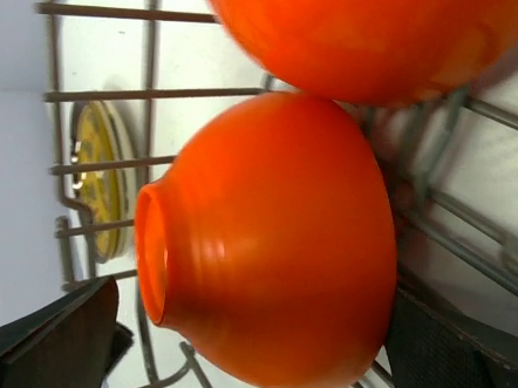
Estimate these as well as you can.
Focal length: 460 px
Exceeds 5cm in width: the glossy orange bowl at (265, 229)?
yes
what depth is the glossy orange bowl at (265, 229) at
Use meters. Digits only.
0.112
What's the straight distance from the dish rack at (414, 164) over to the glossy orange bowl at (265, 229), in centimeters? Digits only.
6.1
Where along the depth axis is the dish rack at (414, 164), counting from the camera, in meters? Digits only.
0.144
